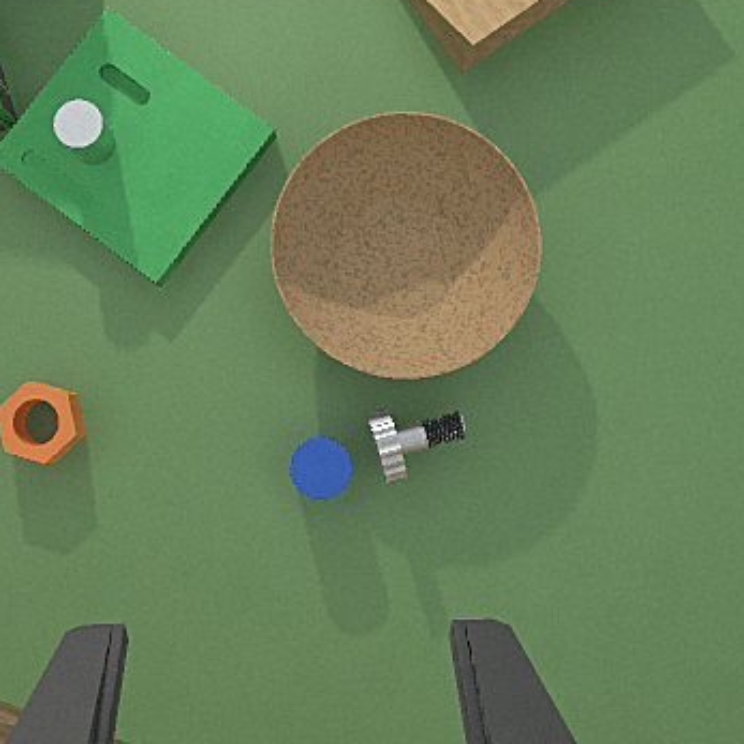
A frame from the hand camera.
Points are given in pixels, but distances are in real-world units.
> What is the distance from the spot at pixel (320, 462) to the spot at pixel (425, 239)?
approx. 0.14 meters
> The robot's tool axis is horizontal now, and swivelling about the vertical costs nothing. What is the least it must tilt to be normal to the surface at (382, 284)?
approx. 90 degrees
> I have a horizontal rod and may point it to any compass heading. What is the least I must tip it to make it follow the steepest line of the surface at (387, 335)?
approx. 38 degrees
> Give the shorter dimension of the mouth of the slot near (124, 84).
approx. 0.01 meters
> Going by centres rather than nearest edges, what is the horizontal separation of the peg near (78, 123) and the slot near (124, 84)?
approx. 0.04 meters
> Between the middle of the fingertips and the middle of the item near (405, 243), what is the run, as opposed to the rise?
approx. 0.13 meters
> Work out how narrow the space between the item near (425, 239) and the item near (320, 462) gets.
approx. 0.04 meters
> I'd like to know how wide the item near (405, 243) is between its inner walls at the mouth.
approx. 0.13 meters
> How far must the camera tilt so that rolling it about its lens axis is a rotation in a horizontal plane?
approx. 5 degrees
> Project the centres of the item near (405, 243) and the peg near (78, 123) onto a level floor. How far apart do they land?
approx. 0.18 meters
